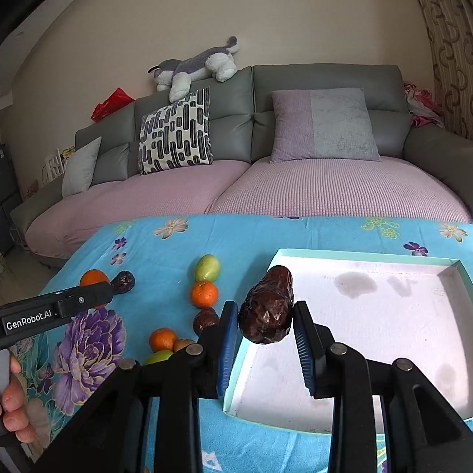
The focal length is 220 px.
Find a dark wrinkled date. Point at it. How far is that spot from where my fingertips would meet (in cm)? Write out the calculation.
Where the fingertips would meet: at (264, 311), depth ≈ 12.9 cm
Dark wrinkled date: at (267, 306), depth ≈ 11.0 cm
Forward = object depth − fingertip depth = 11.0 − 12.9 = -1.9 cm
Right of the fingertips ≈ 0.1 cm
Down from the fingertips ≈ -0.8 cm
Straight-line distance = √(forward² + right² + down²) = √((-1.9)² + 0.1² + (-0.8)²) = 2.1 cm
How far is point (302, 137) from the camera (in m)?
0.71
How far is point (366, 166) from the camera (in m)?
0.62
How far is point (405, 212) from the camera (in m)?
0.42
